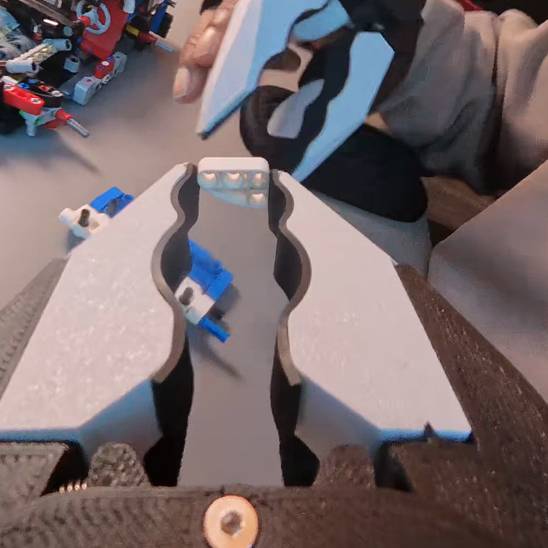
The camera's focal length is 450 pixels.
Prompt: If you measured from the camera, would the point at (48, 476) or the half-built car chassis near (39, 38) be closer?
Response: Should be the point at (48, 476).

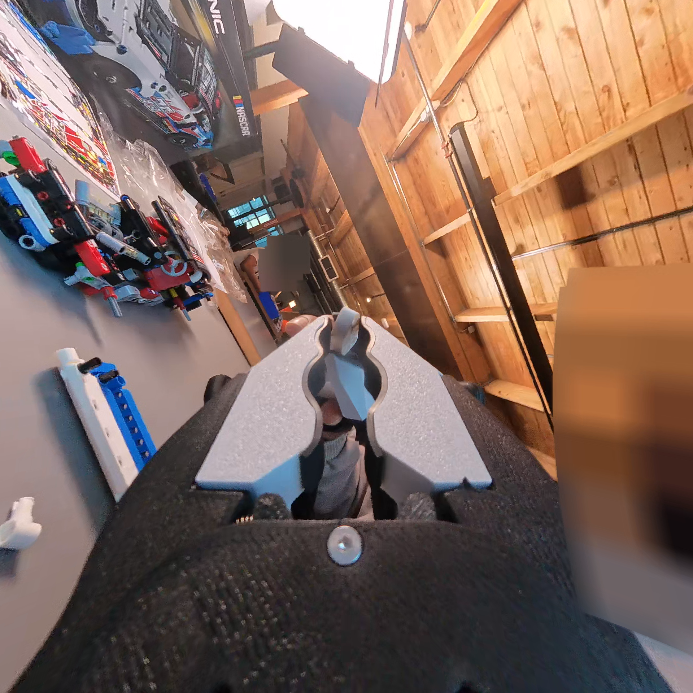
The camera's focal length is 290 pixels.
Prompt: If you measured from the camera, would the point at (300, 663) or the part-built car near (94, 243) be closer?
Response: Should be the point at (300, 663).

